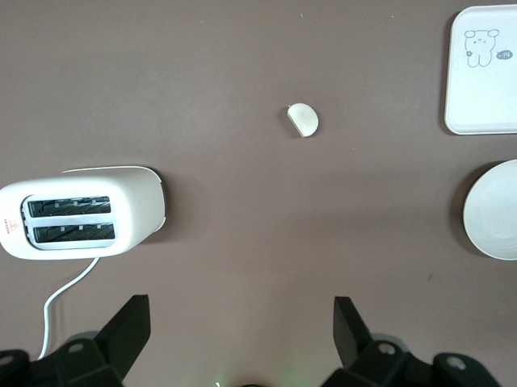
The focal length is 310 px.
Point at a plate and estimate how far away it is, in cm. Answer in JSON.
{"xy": [490, 203], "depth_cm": 61.1}
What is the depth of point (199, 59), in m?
0.58
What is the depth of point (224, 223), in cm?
63.7
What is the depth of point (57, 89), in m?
0.60
